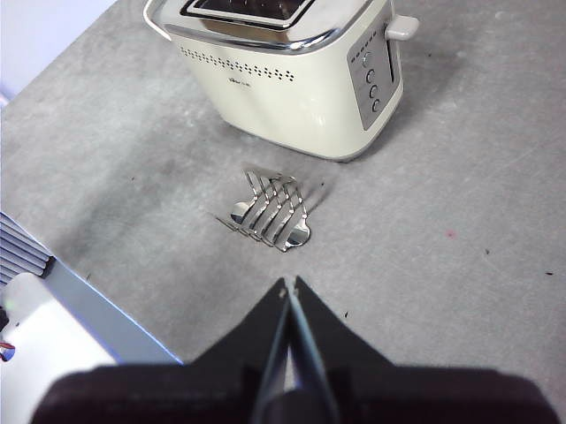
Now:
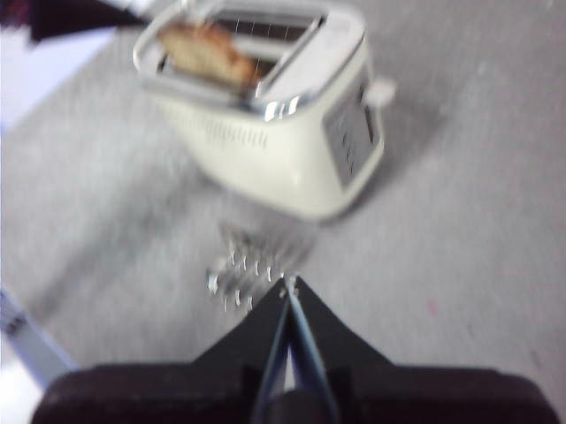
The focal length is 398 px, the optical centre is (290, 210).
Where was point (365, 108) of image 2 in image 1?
[387, 45]
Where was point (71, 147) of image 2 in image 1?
[87, 104]
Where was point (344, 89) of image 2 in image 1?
[370, 21]
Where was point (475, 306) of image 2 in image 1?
[493, 232]
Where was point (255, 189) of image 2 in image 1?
[277, 132]
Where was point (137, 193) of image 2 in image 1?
[158, 144]
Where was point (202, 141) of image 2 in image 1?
[226, 84]
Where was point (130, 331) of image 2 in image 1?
[161, 268]
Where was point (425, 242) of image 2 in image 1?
[444, 177]
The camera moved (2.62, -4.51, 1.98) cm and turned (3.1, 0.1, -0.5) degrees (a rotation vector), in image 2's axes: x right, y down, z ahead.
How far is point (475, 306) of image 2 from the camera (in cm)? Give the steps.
In image 1: (493, 232)
Lens distortion: small
Without the rotation = (493, 232) rotated by (-3.1, -0.1, 0.5) degrees = (493, 255)
Shift in y = 255 − 306 = -51 px
Pixels from centre = 255 − 210 = 45 px
Depth = (focal length × move down − pixels from centre × move ahead) / shift = (398 × (-4.51) − 45 × 1.98) / (-51) = (-1794.98 − 89.1) / (-51) = -1884.08 / (-51) = 36.9 cm
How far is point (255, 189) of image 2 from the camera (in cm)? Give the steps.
In image 1: (277, 132)
Lens distortion: small
Without the rotation = (277, 132) rotated by (-3.1, -0.1, 0.5) degrees = (277, 154)
Shift in y = 154 − 189 = -35 px
Pixels from centre = 154 − 210 = -56 px
Depth = (focal length × move down − pixels from centre × move ahead) / shift = (398 × (-4.51) − (-56) × 1.98) / (-35) = (-1794.98 − (-110.88)) / (-35) = -1684.1 / (-35) = 48.1 cm
